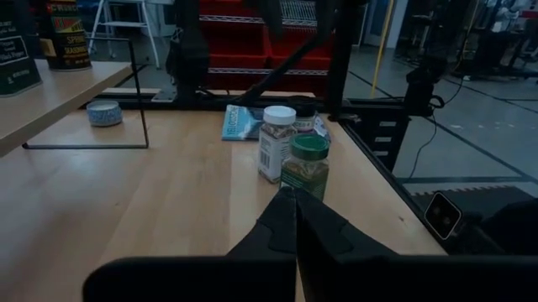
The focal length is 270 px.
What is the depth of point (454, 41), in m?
0.58
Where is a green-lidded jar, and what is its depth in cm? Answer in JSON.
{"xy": [305, 167], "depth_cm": 29.0}
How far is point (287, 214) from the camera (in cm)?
8.0
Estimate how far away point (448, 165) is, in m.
2.16
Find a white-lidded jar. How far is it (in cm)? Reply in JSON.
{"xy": [277, 130], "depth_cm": 37.4}
